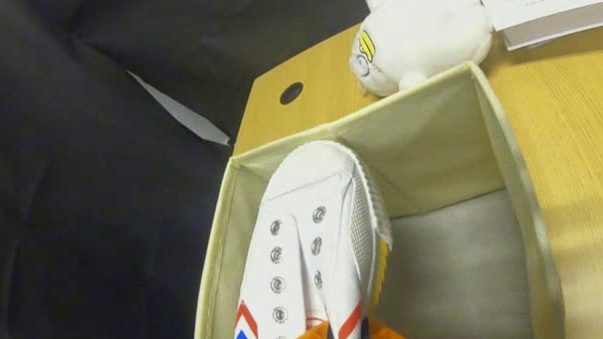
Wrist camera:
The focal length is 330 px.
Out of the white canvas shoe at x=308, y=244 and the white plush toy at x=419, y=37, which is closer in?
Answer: white canvas shoe
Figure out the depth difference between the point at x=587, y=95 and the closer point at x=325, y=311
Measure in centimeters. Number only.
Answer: 9.9
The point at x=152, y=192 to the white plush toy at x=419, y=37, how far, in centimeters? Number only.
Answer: 74.7
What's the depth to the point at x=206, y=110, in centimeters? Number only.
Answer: 97.6
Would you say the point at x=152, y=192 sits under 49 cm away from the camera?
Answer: nope
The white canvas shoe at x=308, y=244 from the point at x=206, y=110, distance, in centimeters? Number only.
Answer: 91.3
